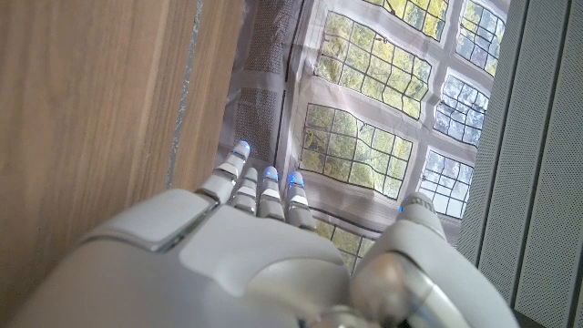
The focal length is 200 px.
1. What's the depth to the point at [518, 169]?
About 114.9 centimetres.
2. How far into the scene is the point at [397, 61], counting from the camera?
About 56.0 centimetres.
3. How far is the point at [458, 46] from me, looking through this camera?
About 61.6 centimetres.
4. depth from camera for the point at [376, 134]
About 55.7 centimetres.
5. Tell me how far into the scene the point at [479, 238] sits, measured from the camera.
About 127.0 centimetres.
